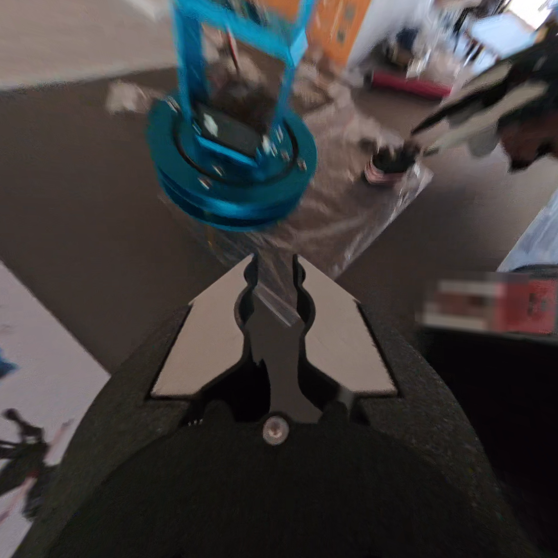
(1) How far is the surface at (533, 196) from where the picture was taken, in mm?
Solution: Close to 369 mm.
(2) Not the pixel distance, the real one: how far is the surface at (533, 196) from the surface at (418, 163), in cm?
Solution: Roughly 20.9 cm.
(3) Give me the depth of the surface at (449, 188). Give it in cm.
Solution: Looks like 32.8 cm.
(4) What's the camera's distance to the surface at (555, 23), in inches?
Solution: About 90.6 in.
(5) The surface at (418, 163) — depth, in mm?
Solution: About 332 mm from the camera.
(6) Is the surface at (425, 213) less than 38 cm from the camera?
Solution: yes
